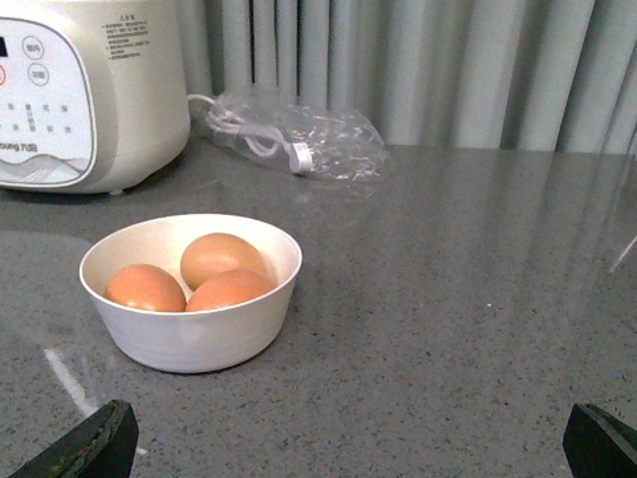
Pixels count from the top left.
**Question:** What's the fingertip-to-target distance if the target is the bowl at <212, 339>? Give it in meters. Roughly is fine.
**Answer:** About 0.16 meters from the bowl at <212, 339>.

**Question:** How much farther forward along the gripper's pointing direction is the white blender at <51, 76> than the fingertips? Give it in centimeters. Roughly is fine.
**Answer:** 36 centimeters ahead.

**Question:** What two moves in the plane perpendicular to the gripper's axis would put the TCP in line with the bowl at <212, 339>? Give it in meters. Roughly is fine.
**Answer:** In the gripper frame, pointing the fingers straight at the bowl at <212, 339> calls for a shift of 0.05 meters to the left and 0.07 meters down.

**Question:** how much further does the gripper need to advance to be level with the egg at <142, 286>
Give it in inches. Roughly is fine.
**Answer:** About 6 inches along the axis.

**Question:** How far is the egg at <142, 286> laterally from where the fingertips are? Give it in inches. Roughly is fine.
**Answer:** Around 3 inches to the left.

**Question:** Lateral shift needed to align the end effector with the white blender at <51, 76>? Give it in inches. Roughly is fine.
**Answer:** Roughly 8 inches to the left for the white blender at <51, 76>.

